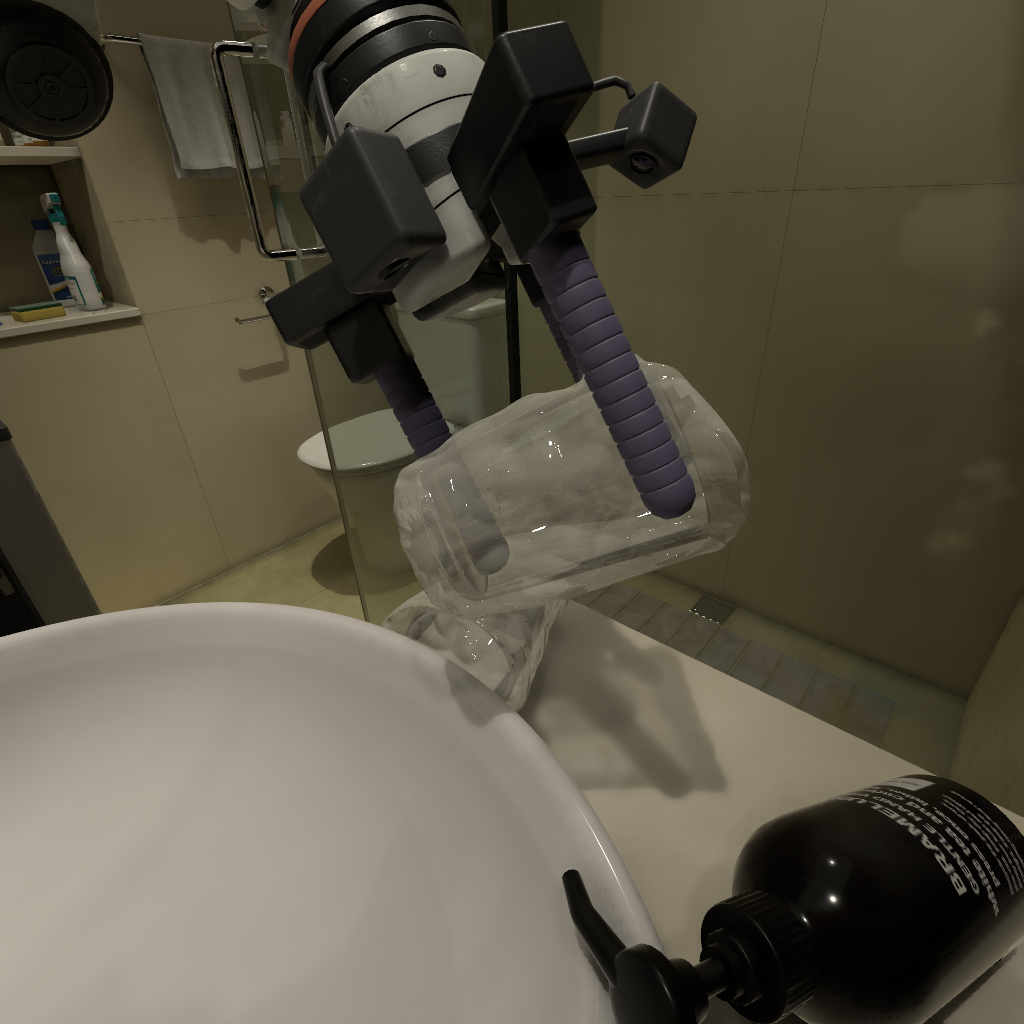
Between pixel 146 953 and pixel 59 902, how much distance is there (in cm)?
5.4

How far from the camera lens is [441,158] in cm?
17.7

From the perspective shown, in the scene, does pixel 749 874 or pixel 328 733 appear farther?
pixel 328 733

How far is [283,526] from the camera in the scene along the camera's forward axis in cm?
202.8

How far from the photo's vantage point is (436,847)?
0.868ft

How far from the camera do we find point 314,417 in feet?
6.531

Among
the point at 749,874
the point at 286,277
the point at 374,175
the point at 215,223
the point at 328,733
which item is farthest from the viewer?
the point at 286,277

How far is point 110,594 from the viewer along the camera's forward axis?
166.4cm

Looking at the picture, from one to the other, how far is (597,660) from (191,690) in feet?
0.838

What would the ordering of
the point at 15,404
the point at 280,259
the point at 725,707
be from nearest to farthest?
the point at 725,707 → the point at 280,259 → the point at 15,404

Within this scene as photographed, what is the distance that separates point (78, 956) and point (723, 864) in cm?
31.2

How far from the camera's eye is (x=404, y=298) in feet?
0.658

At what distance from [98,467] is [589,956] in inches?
71.12

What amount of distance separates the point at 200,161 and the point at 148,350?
50.7 cm

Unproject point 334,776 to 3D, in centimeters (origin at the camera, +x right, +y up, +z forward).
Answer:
(-9.5, -14.2, 30.3)

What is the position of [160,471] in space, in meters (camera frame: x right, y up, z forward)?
(-1.037, 0.120, 1.666)

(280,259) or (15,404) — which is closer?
(280,259)

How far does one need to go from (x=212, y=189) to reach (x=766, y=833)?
1.910 meters

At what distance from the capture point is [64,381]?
1.433 m

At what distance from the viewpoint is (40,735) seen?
31.1cm

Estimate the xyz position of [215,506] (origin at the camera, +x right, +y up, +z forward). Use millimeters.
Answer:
(-956, 18, 1820)

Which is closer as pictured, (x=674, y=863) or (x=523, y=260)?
(x=523, y=260)

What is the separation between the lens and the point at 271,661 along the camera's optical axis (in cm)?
32.1
